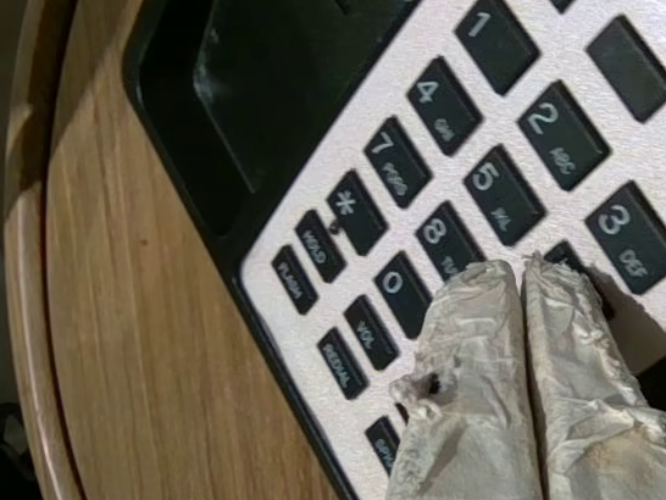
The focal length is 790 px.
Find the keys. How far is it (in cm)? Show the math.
Location: (506, 196)
Edges: (480, 162), (528, 232)
Span in pixels = sqrt((528 - 480)**2 + (232 - 162)**2) = 85 px
Real span ~ 1.5 cm
Distance = focal length * real span / span in pixels = 790 * 1.5 / 85 = 13.9 cm
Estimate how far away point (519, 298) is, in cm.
11.1
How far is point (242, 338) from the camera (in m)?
0.24
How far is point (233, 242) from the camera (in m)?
0.19
